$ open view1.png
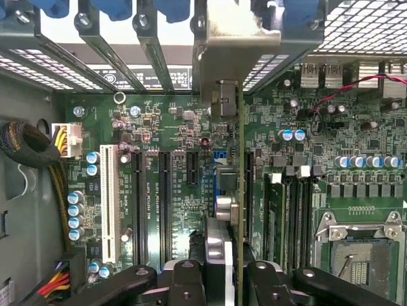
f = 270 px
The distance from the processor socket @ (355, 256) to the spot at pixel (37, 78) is 10.2 inches.
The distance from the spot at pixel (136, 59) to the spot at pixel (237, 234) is 3.7 inches.
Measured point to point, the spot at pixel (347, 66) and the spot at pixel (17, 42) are 7.7 inches apart.
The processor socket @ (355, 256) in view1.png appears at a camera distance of 8.4 inches.
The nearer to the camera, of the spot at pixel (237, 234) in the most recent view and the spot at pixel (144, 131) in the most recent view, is the spot at pixel (237, 234) in the most recent view.
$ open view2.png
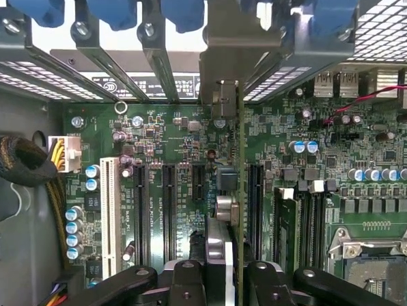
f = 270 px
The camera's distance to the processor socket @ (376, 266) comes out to 7.9 inches.
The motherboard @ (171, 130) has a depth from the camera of 7.6 inches.
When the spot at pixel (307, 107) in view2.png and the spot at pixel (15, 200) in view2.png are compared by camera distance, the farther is the spot at pixel (307, 107) in view2.png.
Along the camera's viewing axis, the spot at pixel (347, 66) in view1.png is 7.5 inches out.
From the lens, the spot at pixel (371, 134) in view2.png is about 7.8 inches away.
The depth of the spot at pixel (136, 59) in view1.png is 5.0 inches.
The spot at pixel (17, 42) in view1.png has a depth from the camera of 3.9 inches.
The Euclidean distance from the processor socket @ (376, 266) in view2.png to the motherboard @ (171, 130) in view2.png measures 7.3 inches.
